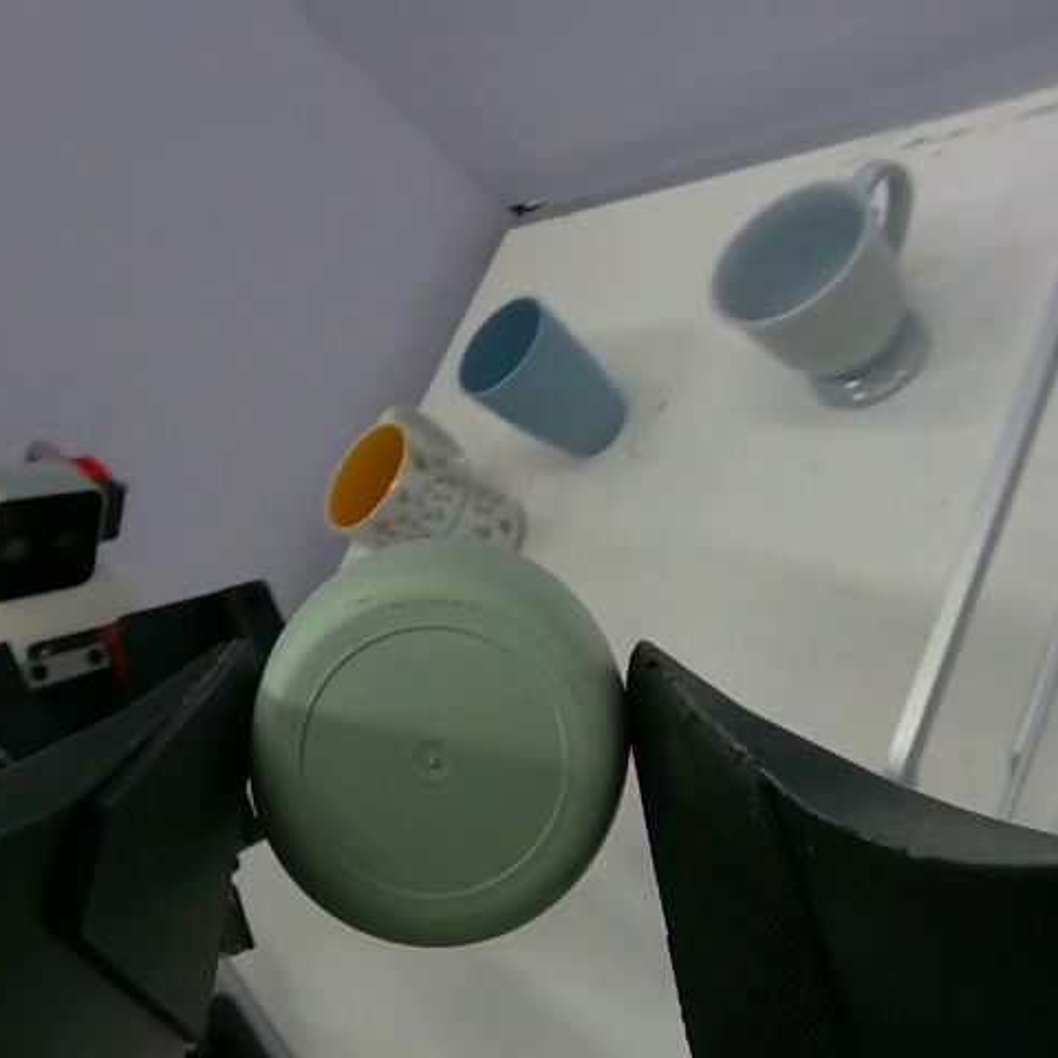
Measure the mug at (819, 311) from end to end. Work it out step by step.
Real size ≈ 11.6 cm
Edges: (807, 186), (829, 403)
Size in the image = √((829 - 807)² + (403 - 186)²) = 218 px
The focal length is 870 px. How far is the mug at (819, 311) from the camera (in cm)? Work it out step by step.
Depth = focal length × real size / size in the image = 870 × 11.6 / 218 = 46.3 cm
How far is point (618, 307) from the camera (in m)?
0.676
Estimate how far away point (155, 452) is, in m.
0.750
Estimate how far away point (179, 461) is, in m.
0.762
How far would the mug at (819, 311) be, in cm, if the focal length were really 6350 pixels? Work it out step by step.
Depth = focal length × real size / size in the image = 6350 × 11.6 / 218 = 337.9 cm
